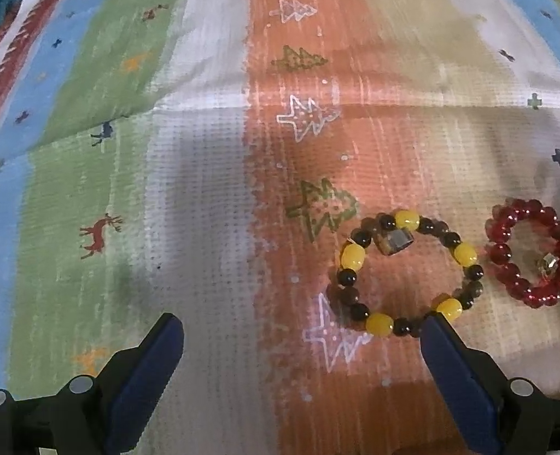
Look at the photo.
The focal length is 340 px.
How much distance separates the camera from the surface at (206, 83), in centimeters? The depth is 22.7 cm.
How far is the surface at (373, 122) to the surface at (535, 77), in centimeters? Around 17.8 cm, point to point.
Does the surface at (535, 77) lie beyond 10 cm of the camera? Yep
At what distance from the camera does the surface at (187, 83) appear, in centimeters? Depth: 22.9 cm.
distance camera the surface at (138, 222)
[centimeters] That's 19.0 cm.
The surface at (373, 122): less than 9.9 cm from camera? Nope
